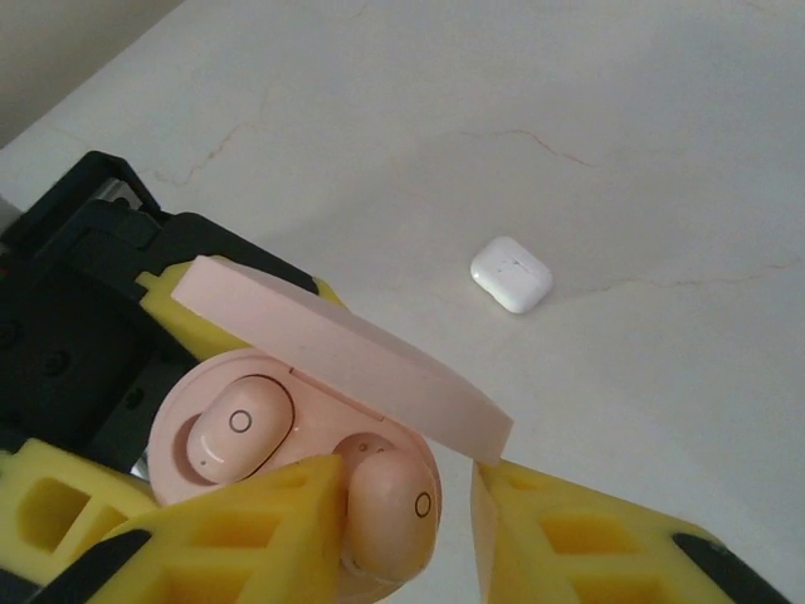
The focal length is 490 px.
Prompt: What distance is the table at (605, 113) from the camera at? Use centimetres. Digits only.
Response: 42.1

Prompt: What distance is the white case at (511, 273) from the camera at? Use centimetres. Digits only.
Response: 37.2

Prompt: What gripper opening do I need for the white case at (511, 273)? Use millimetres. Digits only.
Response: 58

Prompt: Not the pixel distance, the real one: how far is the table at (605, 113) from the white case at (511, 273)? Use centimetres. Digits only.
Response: 17.5

